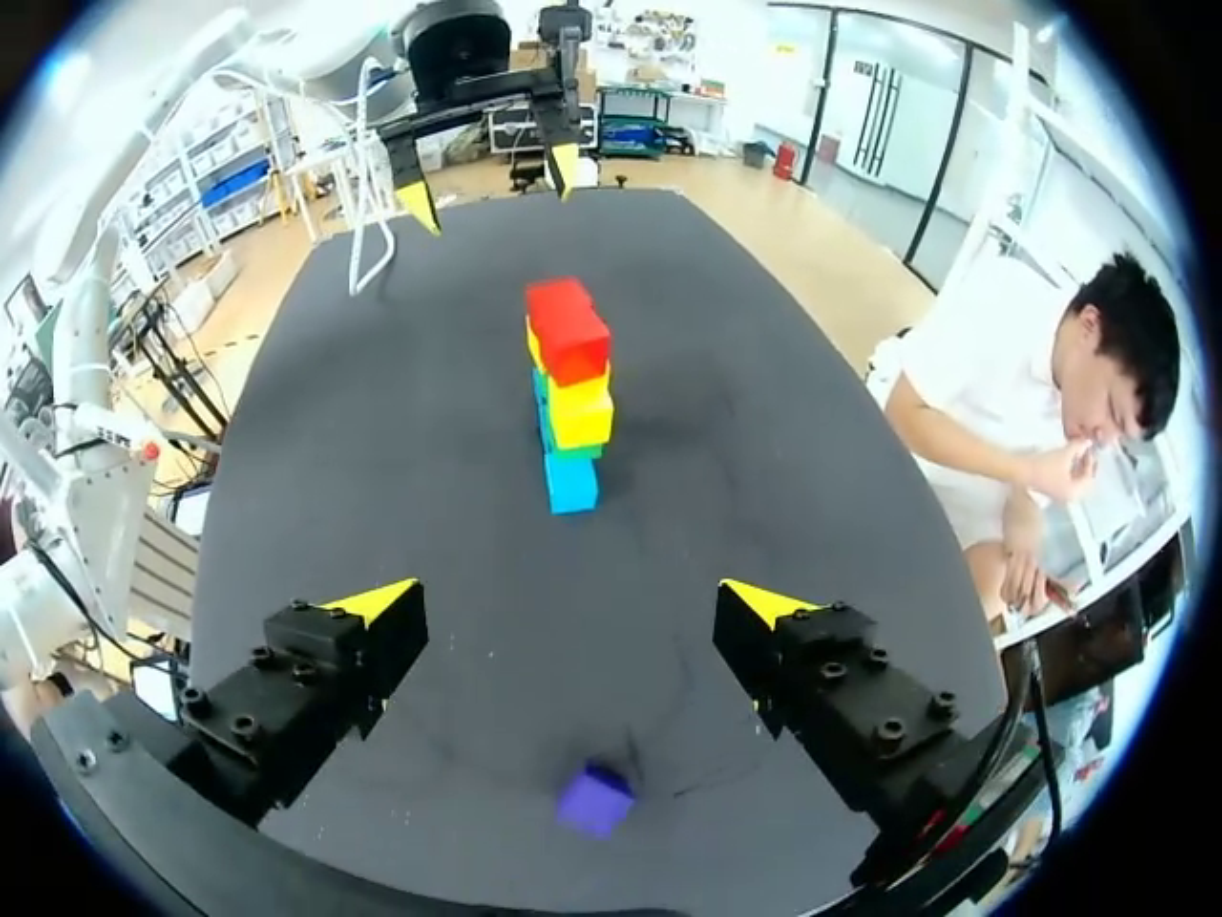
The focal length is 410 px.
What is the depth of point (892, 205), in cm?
247.9
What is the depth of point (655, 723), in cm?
19.2
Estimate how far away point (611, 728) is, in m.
0.190
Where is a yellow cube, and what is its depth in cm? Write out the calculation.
Location: (579, 425)
Opposite edges: (553, 428), (611, 415)
Size in pixels = √((611 − 553)² + (428 − 415)²) = 59 px
Real size ≈ 3.2 cm
Depth = focal length × real size ÷ size in pixels = 410 × 3.2 ÷ 59 = 22.2 cm
